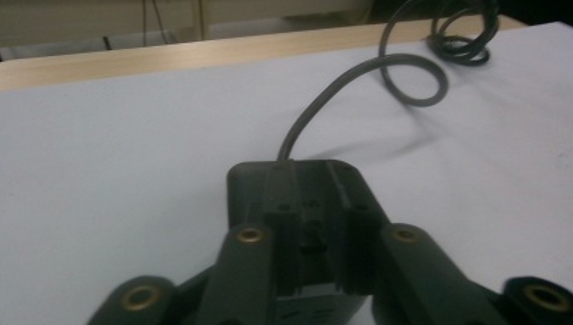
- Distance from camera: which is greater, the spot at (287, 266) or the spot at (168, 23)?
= spot at (168, 23)
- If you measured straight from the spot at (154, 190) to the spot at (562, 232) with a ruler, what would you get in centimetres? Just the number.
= 27.3
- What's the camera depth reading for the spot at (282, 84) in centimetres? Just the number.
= 30.1
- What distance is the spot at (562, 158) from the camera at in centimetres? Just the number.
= 26.9
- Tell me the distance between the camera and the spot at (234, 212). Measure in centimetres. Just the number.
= 10.0
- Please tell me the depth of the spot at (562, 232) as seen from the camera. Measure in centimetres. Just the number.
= 21.1
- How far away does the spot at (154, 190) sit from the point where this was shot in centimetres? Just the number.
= 20.0
